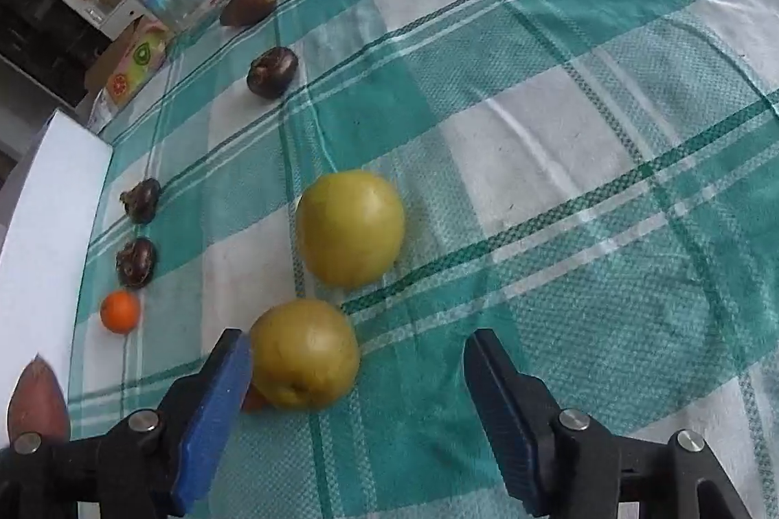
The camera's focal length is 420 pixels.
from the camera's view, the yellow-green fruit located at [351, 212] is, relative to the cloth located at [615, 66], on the left.
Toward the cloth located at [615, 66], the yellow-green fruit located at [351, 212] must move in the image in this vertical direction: up.
